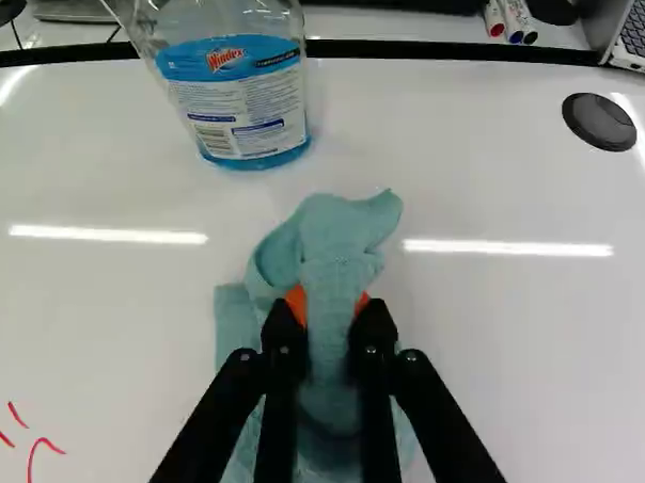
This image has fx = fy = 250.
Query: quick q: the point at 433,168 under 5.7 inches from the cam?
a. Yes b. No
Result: b. No
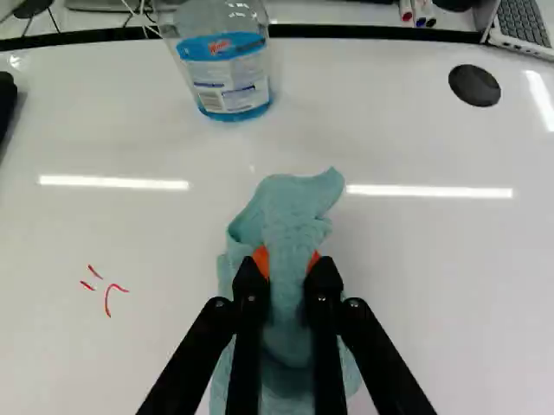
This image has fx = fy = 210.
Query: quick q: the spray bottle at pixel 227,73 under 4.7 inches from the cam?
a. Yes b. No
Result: b. No
